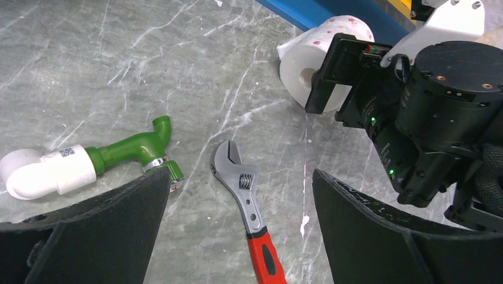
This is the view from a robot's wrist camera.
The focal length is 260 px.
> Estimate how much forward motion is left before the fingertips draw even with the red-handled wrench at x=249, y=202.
2.8 in
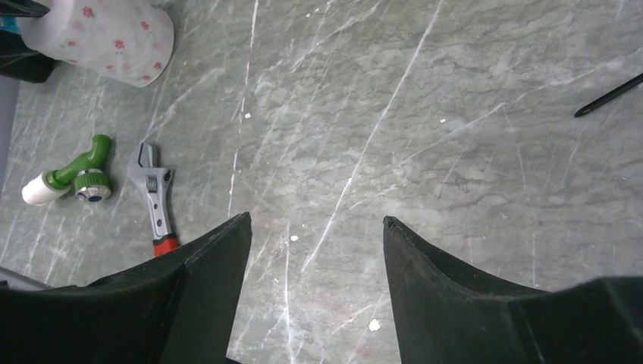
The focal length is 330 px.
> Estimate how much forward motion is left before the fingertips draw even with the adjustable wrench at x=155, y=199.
6.0 in
